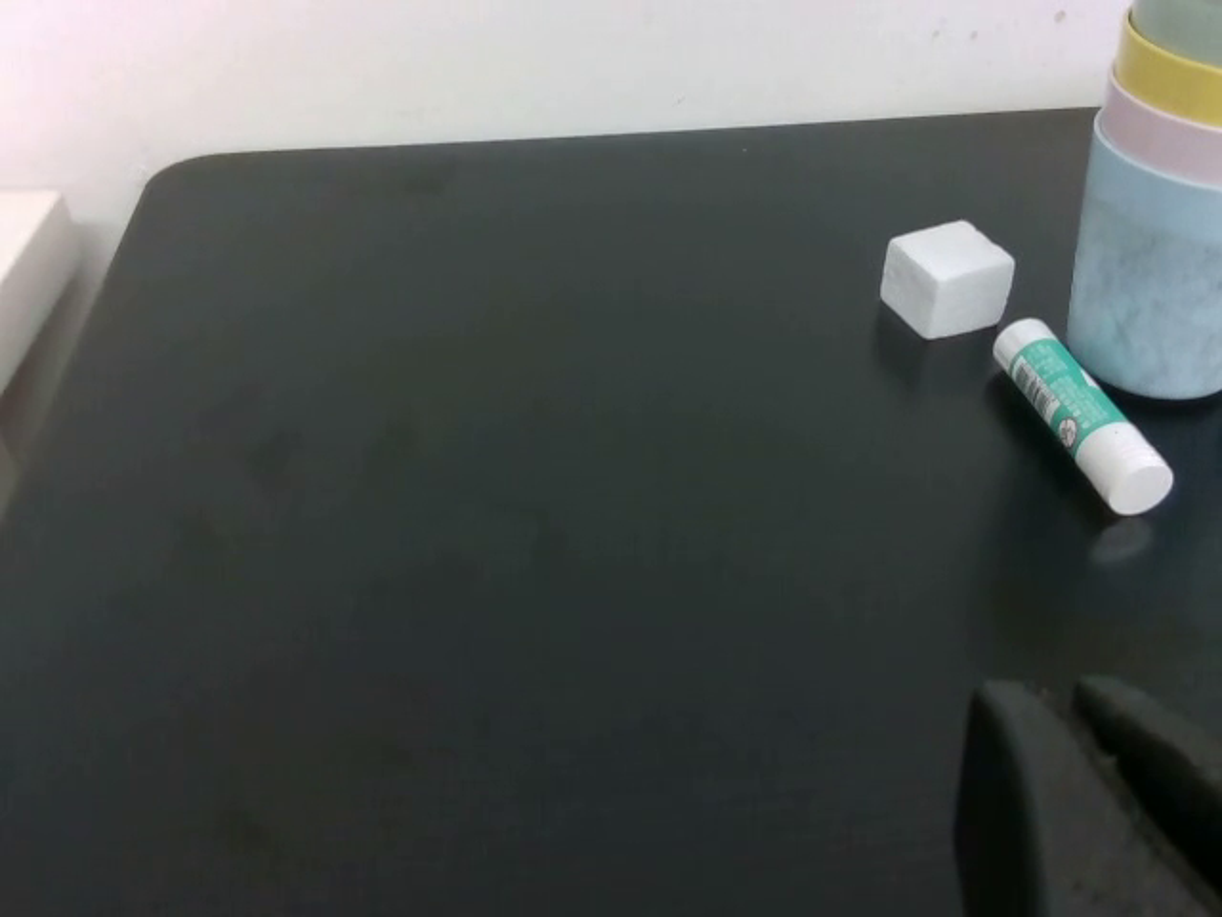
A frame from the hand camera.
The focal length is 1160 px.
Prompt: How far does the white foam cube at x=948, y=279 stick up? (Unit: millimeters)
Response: Its top is 27 mm up.

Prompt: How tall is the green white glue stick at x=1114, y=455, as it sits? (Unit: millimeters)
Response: Its top is 18 mm up.

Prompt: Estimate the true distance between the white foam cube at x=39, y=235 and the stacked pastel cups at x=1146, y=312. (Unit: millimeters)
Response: About 471 mm, straight-line.

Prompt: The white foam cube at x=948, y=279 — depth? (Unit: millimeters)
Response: Around 435 mm.

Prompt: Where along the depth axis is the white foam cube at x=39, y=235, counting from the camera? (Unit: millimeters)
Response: 541 mm, roughly.

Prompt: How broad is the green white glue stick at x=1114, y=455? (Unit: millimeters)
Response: I'd say 19 mm.

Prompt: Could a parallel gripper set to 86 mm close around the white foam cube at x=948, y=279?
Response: Yes.

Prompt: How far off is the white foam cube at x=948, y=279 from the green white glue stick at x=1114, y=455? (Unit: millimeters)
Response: I'd say 100 mm.

